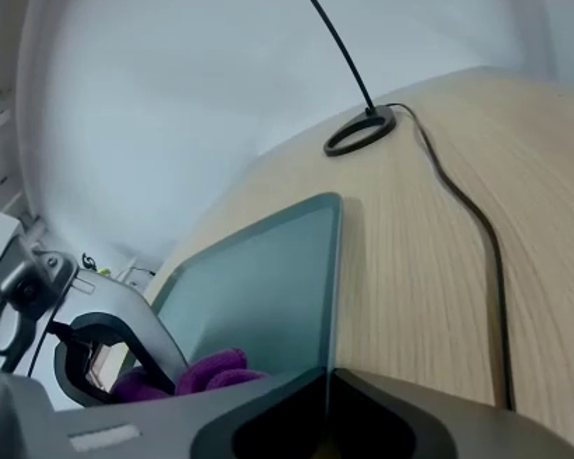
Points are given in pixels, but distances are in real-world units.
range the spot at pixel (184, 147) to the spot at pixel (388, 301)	1.097 meters
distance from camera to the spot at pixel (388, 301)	0.113 meters
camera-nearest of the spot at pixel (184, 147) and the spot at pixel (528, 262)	the spot at pixel (528, 262)
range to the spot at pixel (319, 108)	0.698 meters
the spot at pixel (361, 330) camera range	0.109 meters
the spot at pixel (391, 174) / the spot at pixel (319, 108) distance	0.594 meters
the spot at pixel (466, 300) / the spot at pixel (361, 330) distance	0.063 meters
